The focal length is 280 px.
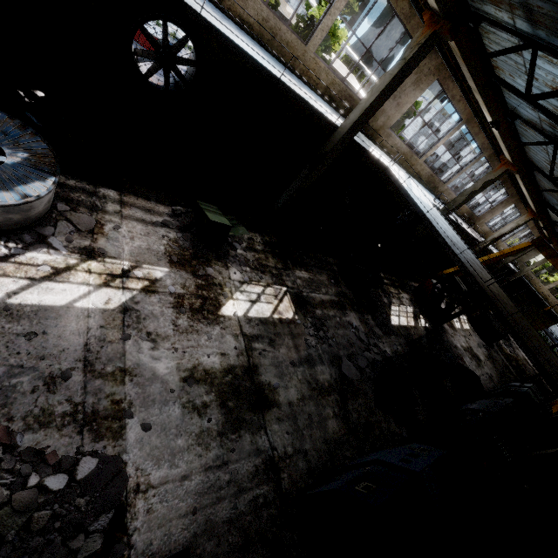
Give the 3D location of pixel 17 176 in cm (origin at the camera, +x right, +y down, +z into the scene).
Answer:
(-450, -176, 479)

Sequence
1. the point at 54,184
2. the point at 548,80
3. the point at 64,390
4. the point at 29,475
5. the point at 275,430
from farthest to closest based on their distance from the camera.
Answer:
1. the point at 548,80
2. the point at 275,430
3. the point at 54,184
4. the point at 64,390
5. the point at 29,475

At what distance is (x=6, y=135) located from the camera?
16.3 ft

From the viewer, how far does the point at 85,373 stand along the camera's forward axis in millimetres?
4625

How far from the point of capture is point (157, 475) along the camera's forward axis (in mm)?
4441

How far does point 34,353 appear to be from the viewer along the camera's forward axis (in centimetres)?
437

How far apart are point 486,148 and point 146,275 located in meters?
20.9

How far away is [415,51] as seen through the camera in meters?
8.25

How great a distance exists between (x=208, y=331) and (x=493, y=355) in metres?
23.1

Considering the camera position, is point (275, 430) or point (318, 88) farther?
point (318, 88)

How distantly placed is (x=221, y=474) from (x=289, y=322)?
4415 millimetres

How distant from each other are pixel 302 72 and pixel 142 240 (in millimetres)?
8991

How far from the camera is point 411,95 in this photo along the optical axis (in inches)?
505

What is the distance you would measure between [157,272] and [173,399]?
295 centimetres

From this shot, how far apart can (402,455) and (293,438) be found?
247 cm

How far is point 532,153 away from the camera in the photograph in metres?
18.0

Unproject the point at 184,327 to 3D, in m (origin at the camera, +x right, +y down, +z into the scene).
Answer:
(-2.12, 1.08, 6.25)

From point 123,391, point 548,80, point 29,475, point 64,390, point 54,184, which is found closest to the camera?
point 29,475

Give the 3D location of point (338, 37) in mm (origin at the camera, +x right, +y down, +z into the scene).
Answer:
(5224, -21165, 24406)

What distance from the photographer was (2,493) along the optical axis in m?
3.20

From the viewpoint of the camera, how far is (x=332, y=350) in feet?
29.8

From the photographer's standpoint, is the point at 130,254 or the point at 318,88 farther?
the point at 318,88

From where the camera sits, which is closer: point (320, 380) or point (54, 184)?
point (54, 184)
